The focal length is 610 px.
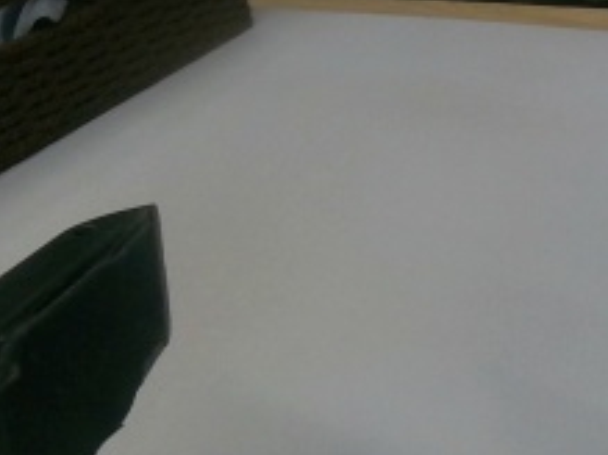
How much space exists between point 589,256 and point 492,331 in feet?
0.19

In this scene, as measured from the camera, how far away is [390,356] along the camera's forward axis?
22.9 centimetres

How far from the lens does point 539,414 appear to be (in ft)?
0.64

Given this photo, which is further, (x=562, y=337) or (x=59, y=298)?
(x=562, y=337)

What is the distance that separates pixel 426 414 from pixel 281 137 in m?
0.22

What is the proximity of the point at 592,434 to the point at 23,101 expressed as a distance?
38.5 centimetres

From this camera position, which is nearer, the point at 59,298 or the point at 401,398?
the point at 59,298

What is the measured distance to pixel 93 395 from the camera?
74 mm

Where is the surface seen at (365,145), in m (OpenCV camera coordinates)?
(0.036, -0.048, 0.351)

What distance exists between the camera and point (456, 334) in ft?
0.75

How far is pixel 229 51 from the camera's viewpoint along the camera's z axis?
0.52 metres

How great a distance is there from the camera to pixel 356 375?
22.5cm

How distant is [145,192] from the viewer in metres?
0.36

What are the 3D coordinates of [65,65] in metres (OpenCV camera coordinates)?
(-0.158, -0.110, 0.430)

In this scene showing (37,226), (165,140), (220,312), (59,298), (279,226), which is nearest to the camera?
(59,298)

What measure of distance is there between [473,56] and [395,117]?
9.7 centimetres

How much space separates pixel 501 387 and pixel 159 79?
0.38 m

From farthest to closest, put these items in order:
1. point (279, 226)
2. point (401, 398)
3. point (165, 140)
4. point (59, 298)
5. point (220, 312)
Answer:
point (165, 140) → point (279, 226) → point (220, 312) → point (401, 398) → point (59, 298)

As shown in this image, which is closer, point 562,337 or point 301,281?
point 562,337

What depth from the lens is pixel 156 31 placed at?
1.569 ft

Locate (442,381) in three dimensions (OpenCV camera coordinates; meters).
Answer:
(0.050, 0.055, 0.214)

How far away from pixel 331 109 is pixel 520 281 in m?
0.20

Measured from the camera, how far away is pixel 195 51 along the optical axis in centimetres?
51.0
